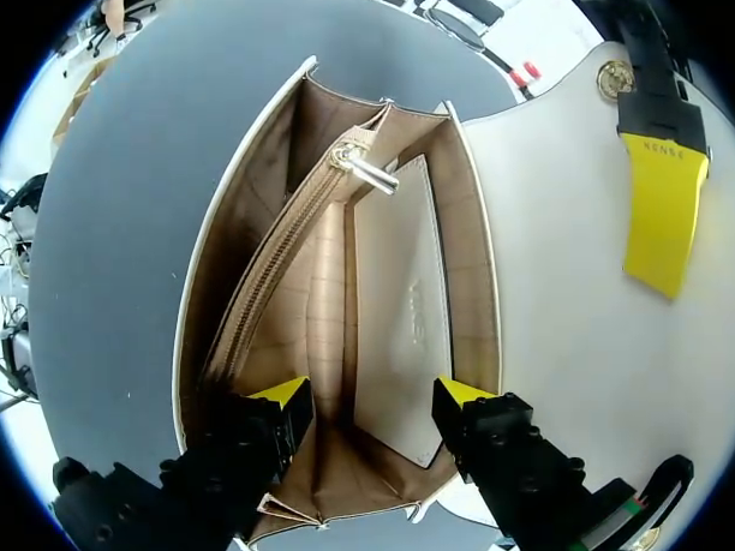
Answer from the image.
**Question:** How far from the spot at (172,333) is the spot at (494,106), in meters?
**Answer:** 0.537 meters or so.

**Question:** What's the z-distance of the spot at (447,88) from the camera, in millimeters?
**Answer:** Depth: 285 millimeters.

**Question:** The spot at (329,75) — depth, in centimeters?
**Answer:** The camera is 20.6 centimeters from the spot at (329,75).

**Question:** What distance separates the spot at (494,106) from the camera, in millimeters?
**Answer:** Roughly 339 millimeters from the viewpoint.

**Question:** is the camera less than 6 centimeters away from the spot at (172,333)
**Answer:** No.

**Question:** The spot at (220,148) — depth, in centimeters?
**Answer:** Estimated at 15.9 centimeters.

